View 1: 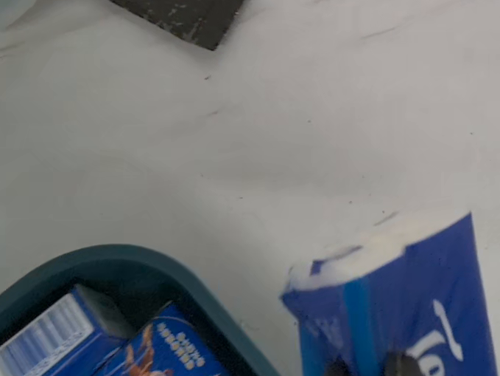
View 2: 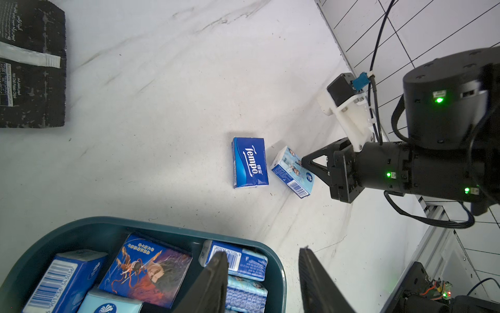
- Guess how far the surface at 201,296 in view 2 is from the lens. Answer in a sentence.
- The surface at 201,296 in view 2 sits 6.3 cm from the camera.
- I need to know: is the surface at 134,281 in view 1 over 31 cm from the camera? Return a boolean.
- false
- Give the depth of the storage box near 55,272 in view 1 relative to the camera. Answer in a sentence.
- Looking through the camera, the storage box near 55,272 in view 1 is about 22.3 cm away.
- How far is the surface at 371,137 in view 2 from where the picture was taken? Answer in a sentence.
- The distance between the lens and the surface at 371,137 in view 2 is 21.3 cm.
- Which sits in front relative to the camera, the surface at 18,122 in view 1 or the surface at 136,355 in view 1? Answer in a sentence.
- Comparing how far the surface at 18,122 in view 1 and the surface at 136,355 in view 1 are from the camera, the nearer is the surface at 136,355 in view 1.
